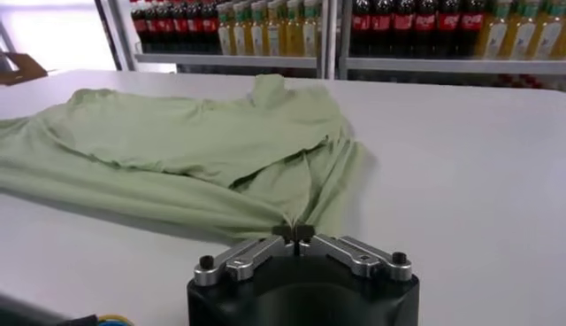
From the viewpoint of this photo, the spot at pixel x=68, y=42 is 222.2 cm away.
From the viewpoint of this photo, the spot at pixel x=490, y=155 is 35.3 cm away.
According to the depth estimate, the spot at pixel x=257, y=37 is 116.7 cm from the camera.
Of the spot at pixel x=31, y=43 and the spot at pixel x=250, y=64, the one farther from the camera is the spot at pixel x=31, y=43.
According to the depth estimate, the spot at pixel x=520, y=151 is 36.0 cm from the camera.
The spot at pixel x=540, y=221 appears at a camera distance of 25.8 cm.
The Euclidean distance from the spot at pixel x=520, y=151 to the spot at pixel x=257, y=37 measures 103.1 cm.
